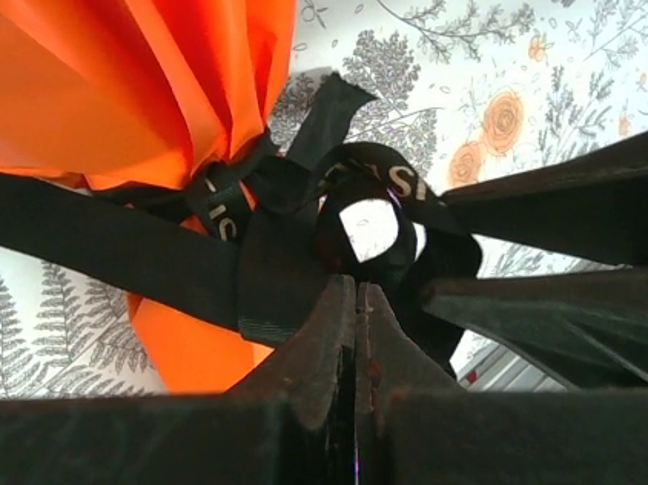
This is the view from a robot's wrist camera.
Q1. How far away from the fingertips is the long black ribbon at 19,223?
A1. approx. 12.1 cm

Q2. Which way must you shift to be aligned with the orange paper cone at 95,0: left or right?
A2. left

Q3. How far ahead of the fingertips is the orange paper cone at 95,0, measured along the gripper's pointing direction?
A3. approx. 4.5 cm

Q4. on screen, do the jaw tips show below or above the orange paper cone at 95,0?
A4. below

